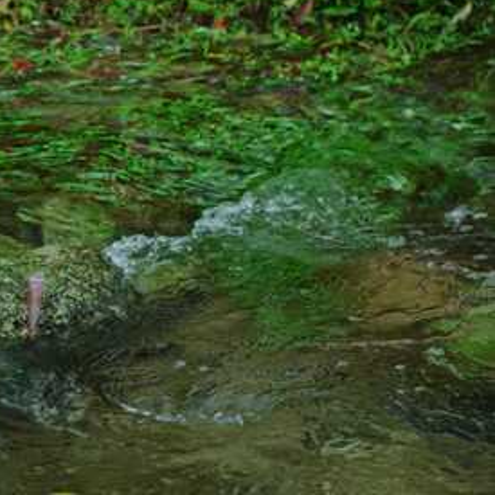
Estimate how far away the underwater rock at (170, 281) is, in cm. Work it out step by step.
Opposite edges: (134, 289), (208, 279)
Physical size ≈ 27.9 cm
Apparent size = sqrt((208 - 134)^2 + (289 - 279)^2) = 75 px
Focal length ≈ 2450 px
Distance from the camera = focal length * physical size / apparent size = 2450 * 27.9 / 75 = 911.4 cm
